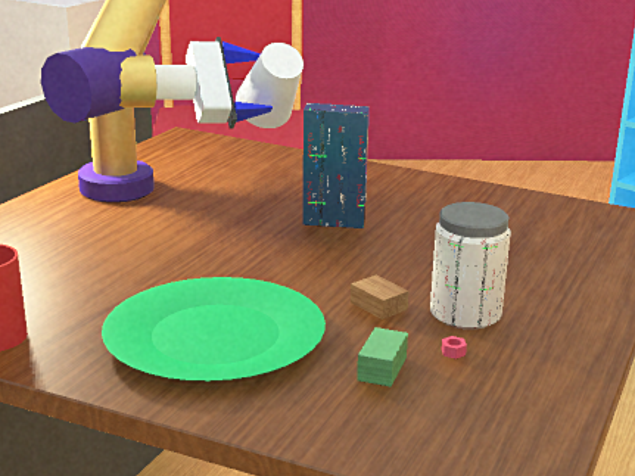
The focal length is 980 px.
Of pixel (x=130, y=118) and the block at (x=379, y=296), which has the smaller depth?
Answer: the block at (x=379, y=296)
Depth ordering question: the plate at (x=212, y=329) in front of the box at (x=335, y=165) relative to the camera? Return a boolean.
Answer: true
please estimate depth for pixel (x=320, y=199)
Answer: approximately 1.44m
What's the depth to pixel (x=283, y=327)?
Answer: approximately 1.15m
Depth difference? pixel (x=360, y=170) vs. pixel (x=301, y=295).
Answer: approximately 0.21m
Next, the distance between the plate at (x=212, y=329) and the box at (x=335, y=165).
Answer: approximately 0.37m
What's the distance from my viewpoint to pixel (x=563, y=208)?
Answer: approximately 1.54m
